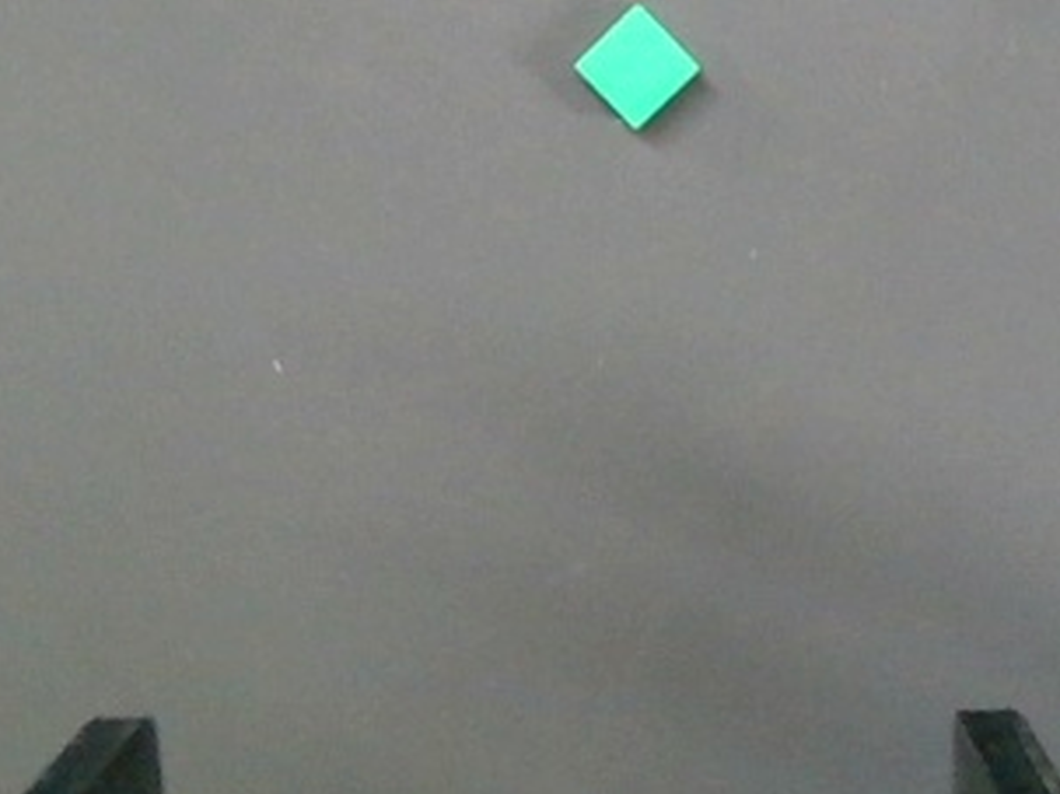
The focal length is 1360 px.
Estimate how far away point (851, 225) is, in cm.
57.5
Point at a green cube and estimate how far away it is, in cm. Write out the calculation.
Location: (641, 68)
Edges: (605, 34), (669, 99)
Span in the image = sqrt((669 - 605)**2 + (99 - 34)**2) = 91 px
Actual span ~ 3.5 cm
Depth = focal length * actual span / span in the image = 1360 * 3.5 / 91 = 52.3 cm
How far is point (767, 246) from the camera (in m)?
0.58
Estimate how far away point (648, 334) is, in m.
0.59
